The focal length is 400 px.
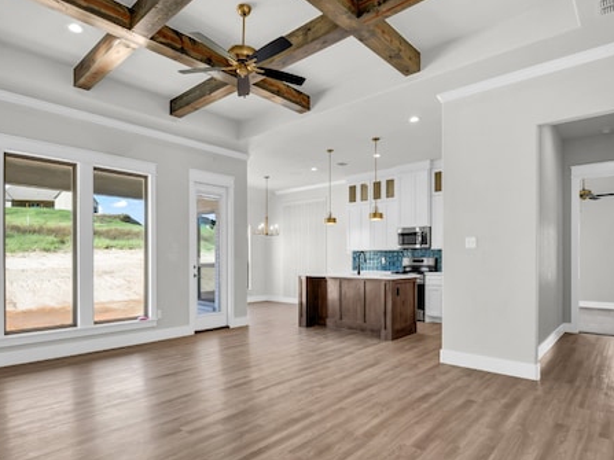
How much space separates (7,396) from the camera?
322 cm

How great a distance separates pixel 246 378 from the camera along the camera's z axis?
3.76 m

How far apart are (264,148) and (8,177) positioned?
3.69 m

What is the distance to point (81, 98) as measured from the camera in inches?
181

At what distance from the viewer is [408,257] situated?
8384mm

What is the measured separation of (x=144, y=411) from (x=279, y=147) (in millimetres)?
4849

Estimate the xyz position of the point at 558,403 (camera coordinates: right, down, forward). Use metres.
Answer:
(2.01, 1.39, 3.23)

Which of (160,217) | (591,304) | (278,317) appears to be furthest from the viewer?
(591,304)

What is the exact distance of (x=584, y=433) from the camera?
2673mm

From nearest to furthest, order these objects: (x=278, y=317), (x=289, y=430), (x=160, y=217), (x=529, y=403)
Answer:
1. (x=289, y=430)
2. (x=529, y=403)
3. (x=160, y=217)
4. (x=278, y=317)

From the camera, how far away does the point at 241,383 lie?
3.59 metres

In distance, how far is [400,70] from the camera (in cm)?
419

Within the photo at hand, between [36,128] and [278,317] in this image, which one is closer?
[36,128]

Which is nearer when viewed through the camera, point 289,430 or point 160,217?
point 289,430

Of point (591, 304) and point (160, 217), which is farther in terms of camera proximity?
point (591, 304)

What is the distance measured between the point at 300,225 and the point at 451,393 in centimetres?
740

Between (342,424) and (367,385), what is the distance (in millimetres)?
935

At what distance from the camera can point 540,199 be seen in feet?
13.6

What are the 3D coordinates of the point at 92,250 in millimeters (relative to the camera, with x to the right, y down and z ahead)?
(-2694, 265, 4934)

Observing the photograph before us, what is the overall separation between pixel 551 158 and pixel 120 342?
5885 millimetres

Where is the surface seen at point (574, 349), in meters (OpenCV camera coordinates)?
(3.34, 1.51, 5.09)

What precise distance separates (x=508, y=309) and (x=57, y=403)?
418 cm

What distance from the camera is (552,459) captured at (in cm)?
232
